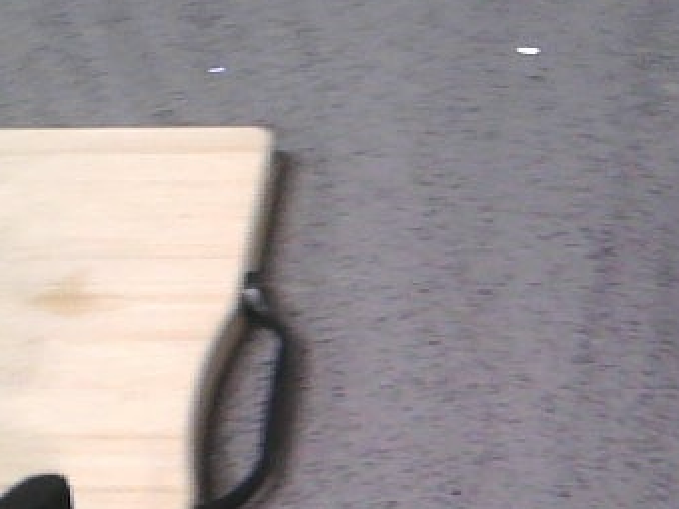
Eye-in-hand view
- range to the point at (507, 209): 40.3 centimetres.
- 3D dist the point at (395, 227) to the point at (193, 381): 11.1 centimetres.
- the point at (431, 369) ↔ the point at (651, 313) distance: 8.5 centimetres.
- the point at (651, 313) depth estimate: 35.6 centimetres.
- the point at (193, 381) z distance from camera: 33.9 centimetres.
- camera proximity the point at (395, 227) vs the point at (559, 461): The point at (559, 461).
- the point at (301, 83) vs the point at (431, 369) farther: The point at (301, 83).
